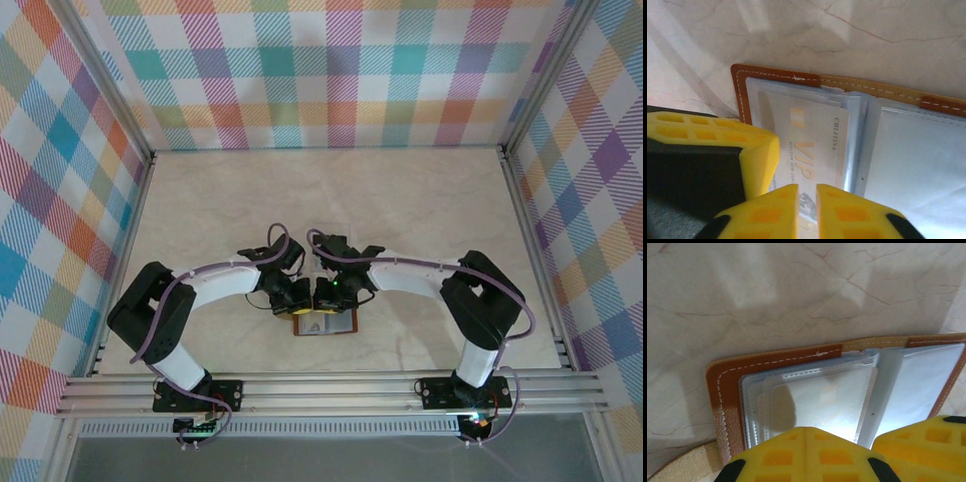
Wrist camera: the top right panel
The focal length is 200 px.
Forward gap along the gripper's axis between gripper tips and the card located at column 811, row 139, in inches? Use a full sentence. Moving straight along its axis, the tool tip reaches the level of the card located at column 811, row 139 after 0.7 inches.
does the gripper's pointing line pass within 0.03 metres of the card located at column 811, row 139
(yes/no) yes
